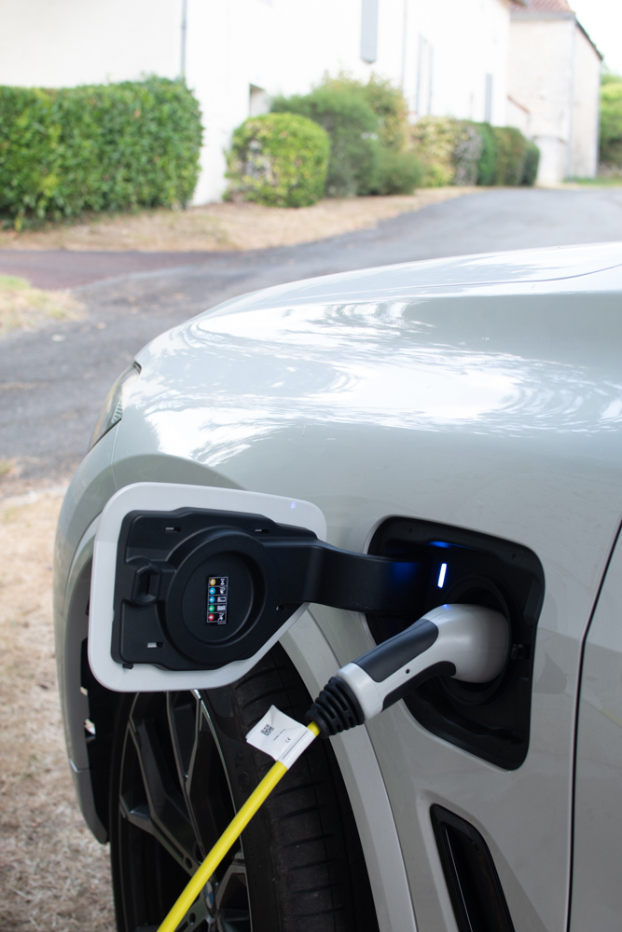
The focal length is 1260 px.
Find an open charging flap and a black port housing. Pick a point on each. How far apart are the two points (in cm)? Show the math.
Open charging flap: pixel (217, 582), depth ≈ 99.9 cm
Black port housing: pixel (488, 588), depth ≈ 102.4 cm
Offset in the image plane ≈ 21.8 cm
Depth offset = 102.4 − 99.9 = 2.5 cm
Distance = √(offset in the image plane² + depth offset²) = √(21.8² + 2.5²) = 21.9 cm
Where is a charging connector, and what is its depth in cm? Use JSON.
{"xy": [414, 664], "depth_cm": 99.3}
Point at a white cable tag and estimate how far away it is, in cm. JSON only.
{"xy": [280, 736], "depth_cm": 100.8}
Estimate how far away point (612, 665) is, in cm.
91.2
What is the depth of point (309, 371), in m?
1.221
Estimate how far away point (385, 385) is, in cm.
113.4
